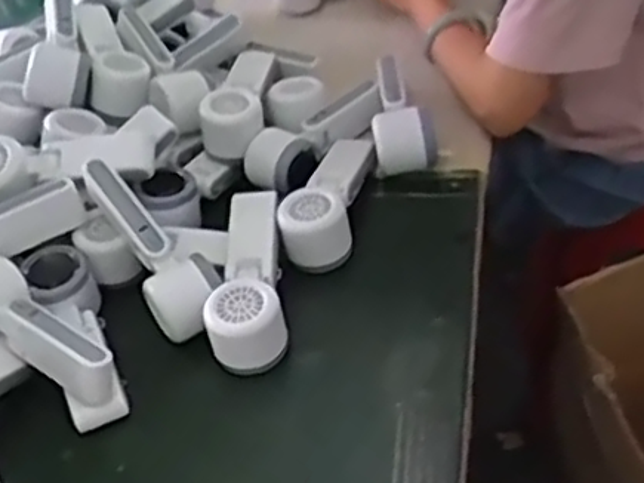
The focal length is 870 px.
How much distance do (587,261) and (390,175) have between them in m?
0.47

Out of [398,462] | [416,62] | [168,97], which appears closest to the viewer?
[398,462]

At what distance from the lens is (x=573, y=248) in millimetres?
1134

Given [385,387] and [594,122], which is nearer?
[385,387]

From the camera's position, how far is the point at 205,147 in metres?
0.83

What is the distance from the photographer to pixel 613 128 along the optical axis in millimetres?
970

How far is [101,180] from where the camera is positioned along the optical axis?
0.71m

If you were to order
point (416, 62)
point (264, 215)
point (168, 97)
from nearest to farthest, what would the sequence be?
point (264, 215), point (168, 97), point (416, 62)

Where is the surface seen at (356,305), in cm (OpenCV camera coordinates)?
(2.8, 5.3, 71.7)

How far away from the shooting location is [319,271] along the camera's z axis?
29.15 inches

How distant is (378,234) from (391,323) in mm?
149

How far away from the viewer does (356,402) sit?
2.099 ft

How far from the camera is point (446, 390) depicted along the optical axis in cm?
62.4

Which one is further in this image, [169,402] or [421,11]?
[421,11]

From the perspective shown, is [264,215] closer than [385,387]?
No

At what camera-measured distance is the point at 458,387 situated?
2.042ft

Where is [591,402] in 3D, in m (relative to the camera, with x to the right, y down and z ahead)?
(0.254, 0.151, 0.820)

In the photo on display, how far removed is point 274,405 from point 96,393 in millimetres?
129

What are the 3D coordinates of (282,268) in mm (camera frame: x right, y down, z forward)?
(-33, 23, 724)

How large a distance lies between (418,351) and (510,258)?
53.8 cm

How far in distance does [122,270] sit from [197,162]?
14.7 centimetres

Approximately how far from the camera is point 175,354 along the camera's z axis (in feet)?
2.30

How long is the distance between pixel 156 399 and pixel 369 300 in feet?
0.62
